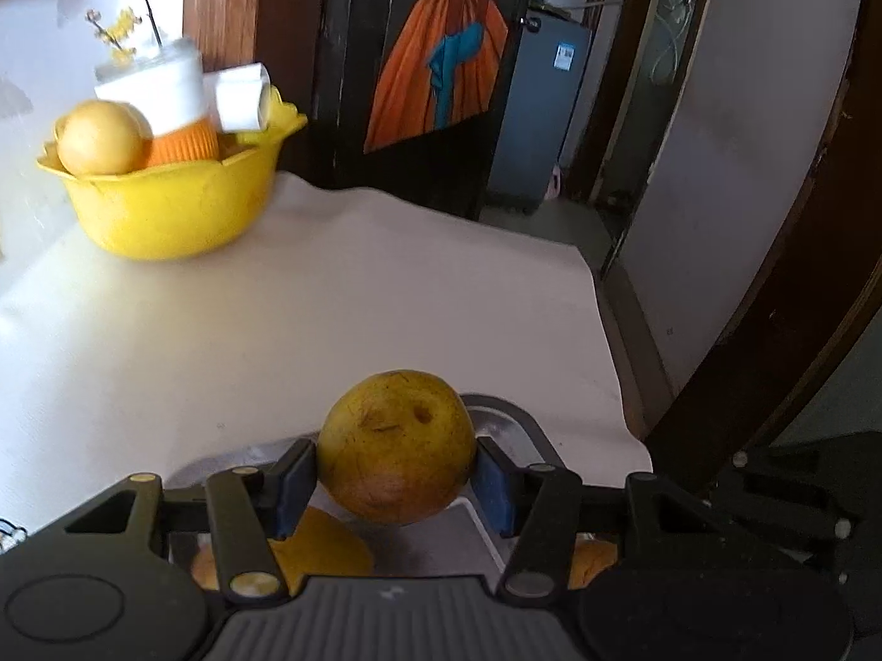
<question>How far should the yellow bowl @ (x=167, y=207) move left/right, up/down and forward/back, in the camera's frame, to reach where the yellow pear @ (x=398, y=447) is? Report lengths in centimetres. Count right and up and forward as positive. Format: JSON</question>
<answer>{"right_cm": 14.8, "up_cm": -11.6, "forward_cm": -13.9}</answer>
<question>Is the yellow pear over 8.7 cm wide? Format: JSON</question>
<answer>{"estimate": false}</answer>
